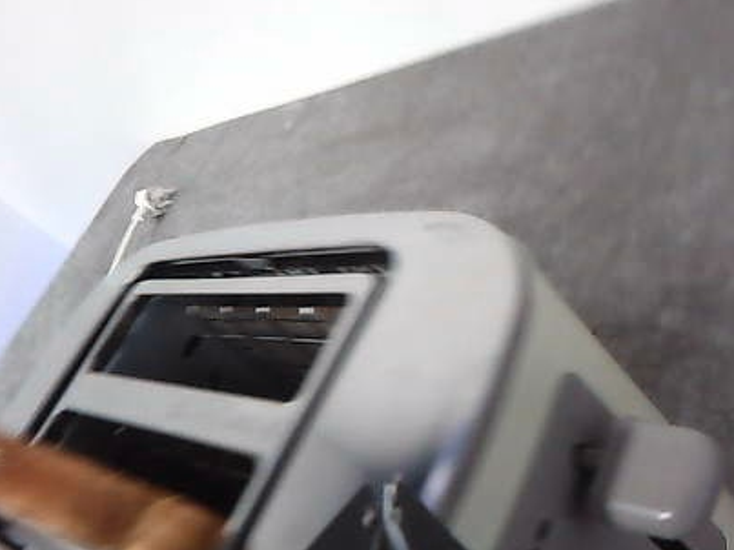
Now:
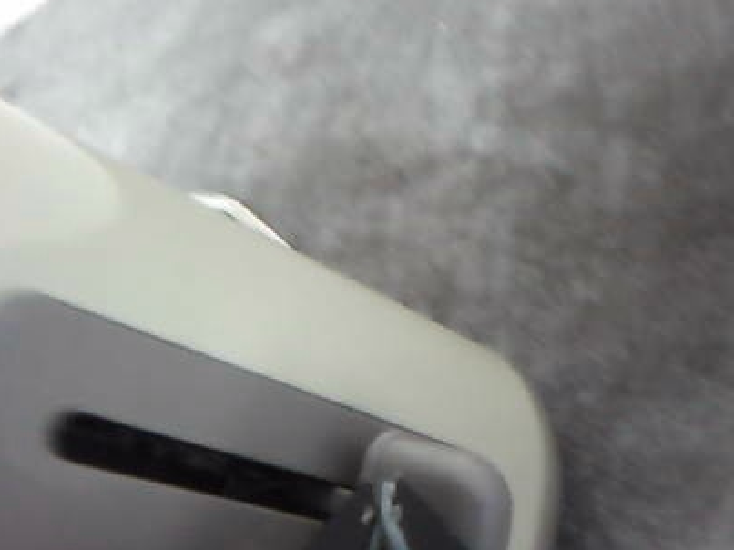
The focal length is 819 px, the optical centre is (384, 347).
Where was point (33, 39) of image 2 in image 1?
[195, 159]
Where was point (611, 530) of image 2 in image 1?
out of view
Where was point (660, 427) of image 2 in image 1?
out of view
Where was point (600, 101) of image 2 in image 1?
out of view
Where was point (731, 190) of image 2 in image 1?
out of view
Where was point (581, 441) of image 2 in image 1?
out of view
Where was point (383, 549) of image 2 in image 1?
on the gripper
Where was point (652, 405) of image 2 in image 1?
out of view
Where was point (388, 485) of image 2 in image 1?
on the gripper
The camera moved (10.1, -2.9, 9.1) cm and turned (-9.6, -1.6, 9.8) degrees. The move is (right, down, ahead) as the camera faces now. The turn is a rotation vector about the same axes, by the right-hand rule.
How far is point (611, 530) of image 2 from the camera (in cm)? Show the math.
In image 1: out of view, so can't triangulate
Depth ≈ 20.4 cm
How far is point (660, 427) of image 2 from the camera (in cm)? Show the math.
In image 1: out of view, so can't triangulate
Depth ≈ 20.3 cm
